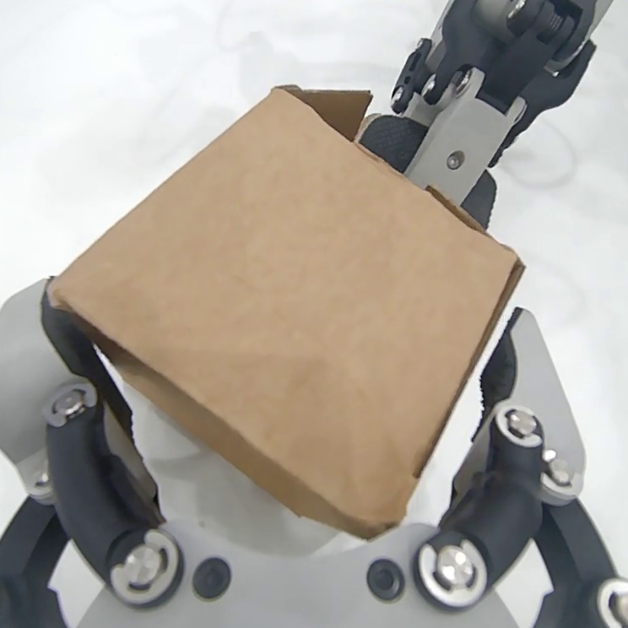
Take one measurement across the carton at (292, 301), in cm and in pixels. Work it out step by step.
Physical span ~ 8.9 cm
Opposite edges: (147, 196), (446, 413)
Span in pixels = sqrt((446 - 147)**2 + (413 - 196)**2) = 369 px
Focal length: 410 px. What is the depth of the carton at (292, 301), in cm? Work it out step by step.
Depth = focal length * physical span / span in pixels = 410 * 8.9 / 369 = 9.9 cm
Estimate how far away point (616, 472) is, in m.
0.17
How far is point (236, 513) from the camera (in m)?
0.14
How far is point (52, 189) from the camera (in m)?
0.17
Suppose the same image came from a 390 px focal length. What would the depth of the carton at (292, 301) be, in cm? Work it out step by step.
Depth = focal length * physical span / span in pixels = 390 * 8.9 / 369 = 9.4 cm
